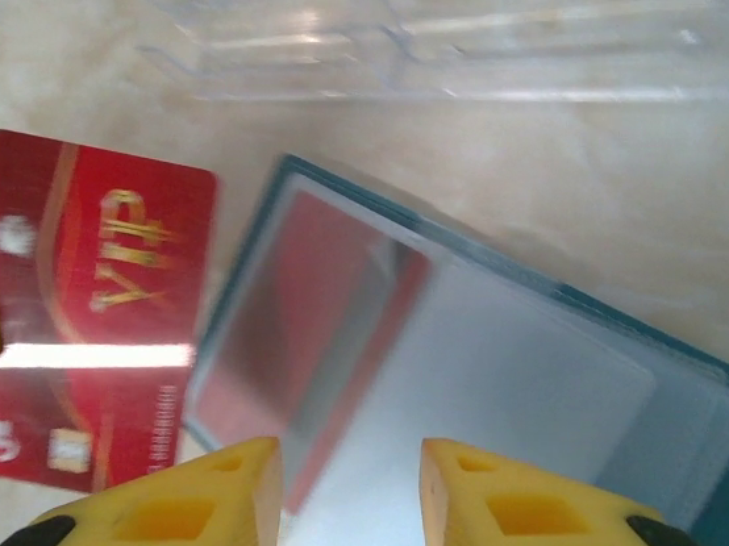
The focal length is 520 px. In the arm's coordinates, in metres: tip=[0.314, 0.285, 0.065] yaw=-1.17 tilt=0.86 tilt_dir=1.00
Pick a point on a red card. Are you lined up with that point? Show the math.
Red card: at (92, 303)
Spot straight below the gripper: (462, 439)
Gap right in the image ≈ -0.062 m
Gap up in the image ≈ 0.033 m
Image right, in the arm's axes = (cos(yaw), sin(yaw)) = (cos(-1.17), sin(-1.17)) = (0.390, -0.921)
Image up, in the arm's axes = (-sin(yaw), cos(yaw)) = (0.921, 0.390)
Move = gap right × image right + gap up × image up = -0.062 × (0.390, -0.921) + 0.033 × (0.921, 0.390) = (0.006, 0.070) m
Goal = tip + move = (0.314, 0.285) + (0.006, 0.070) = (0.320, 0.355) m
Length of the move = √(0.006² + 0.070²) = 0.070 m
Lined up (within 0.02 m)? 0.070 ≥ 0.02, so no
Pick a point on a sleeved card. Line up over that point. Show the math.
Sleeved card: at (311, 328)
Spot straight below the gripper: (462, 439)
Gap right in the image ≈ -0.040 m
Gap up in the image ≈ 0.030 m
Image right, in the arm's axes = (cos(yaw), sin(yaw)) = (cos(-1.17), sin(-1.17)) = (0.390, -0.921)
Image up, in the arm's axes = (-sin(yaw), cos(yaw)) = (0.921, 0.390)
Move = gap right × image right + gap up × image up = -0.040 × (0.390, -0.921) + 0.030 × (0.921, 0.390) = (0.012, 0.049) m
Goal = tip + move = (0.314, 0.285) + (0.012, 0.049) = (0.326, 0.334) m
Length of the move = √(0.012² + 0.049²) = 0.050 m
Lined up before the move (within 0.02 m)? 0.050 ≥ 0.02, so no
